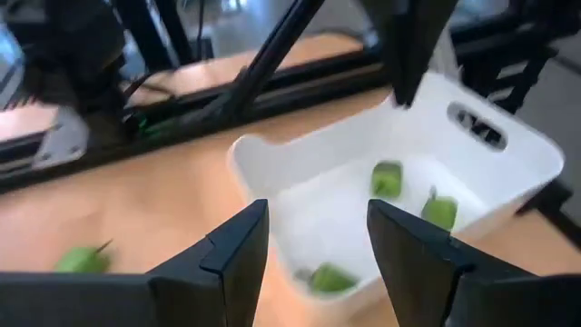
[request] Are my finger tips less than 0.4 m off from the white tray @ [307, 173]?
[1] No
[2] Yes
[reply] 2
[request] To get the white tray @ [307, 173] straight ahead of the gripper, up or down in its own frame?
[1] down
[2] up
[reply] 1
